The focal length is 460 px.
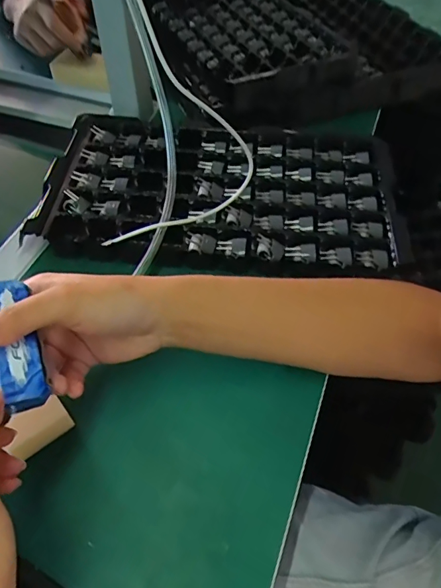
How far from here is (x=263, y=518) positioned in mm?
315

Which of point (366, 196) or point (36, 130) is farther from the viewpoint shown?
point (36, 130)

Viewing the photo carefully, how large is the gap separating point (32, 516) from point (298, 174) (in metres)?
0.397

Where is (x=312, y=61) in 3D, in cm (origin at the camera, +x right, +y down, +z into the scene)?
(11.9, -29.8, 58.9)

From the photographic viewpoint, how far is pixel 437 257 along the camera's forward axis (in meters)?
0.633

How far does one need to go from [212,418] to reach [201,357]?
4.5 cm

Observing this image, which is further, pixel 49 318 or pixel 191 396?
pixel 191 396

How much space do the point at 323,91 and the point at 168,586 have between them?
0.564m

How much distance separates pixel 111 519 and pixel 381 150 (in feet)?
1.490

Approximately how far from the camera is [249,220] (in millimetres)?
456

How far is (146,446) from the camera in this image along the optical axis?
1.078 feet

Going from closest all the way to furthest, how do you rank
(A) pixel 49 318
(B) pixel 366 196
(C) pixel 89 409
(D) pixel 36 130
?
(A) pixel 49 318 < (C) pixel 89 409 < (B) pixel 366 196 < (D) pixel 36 130

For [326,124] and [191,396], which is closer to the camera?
[191,396]

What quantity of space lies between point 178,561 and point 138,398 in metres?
0.110

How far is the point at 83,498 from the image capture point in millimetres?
316

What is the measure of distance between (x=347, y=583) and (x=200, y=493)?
6.17 inches

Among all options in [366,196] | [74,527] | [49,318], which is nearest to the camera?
[49,318]

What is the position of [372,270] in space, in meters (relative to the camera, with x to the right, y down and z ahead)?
(0.139, -0.022, 0.420)

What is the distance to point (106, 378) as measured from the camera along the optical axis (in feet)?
1.155

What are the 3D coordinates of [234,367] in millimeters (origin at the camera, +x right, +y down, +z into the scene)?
(10, 56, 352)

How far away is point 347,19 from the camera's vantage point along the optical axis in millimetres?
729

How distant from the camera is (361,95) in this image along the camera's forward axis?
60.8cm

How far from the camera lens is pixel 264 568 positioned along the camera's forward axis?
29.8cm
